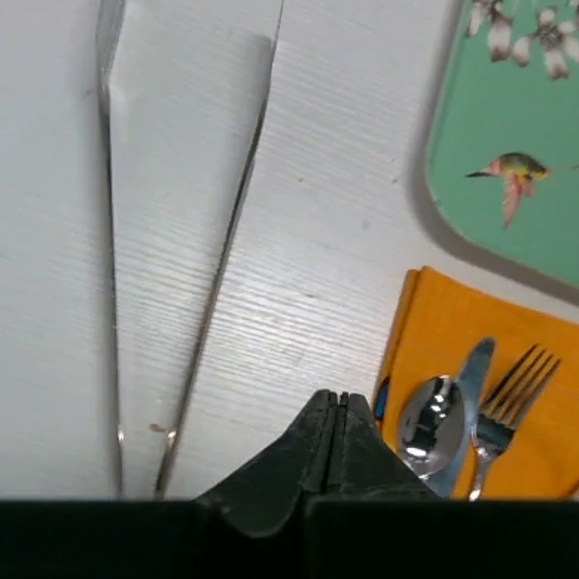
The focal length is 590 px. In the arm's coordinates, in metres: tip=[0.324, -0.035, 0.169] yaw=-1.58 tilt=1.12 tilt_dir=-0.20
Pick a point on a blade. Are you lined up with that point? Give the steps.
Blade: at (174, 432)
Where the gripper would land, going straight down: (242, 430)
Error right in the picture ≈ -0.033 m
Error up in the picture ≈ -0.001 m
Picture right, in the arm's axes = (cos(yaw), sin(yaw)) = (cos(-1.58), sin(-1.58)) = (-0.009, -1.000)
Picture up, in the arm's axes = (-sin(yaw), cos(yaw)) = (1.000, -0.009)
Move = error right × picture right + error up × picture up = -0.033 × (-0.009, -1.000) + (-0.001) × (1.000, -0.009) = (-0.001, 0.033) m
New position = tip + move = (0.324, -0.035) + (-0.001, 0.033) = (0.323, -0.002) m
Distance to move = √((-0.001)² + 0.033²) = 0.033 m
Lined up (within 0.02 m)? 0.033 ≥ 0.02, so no
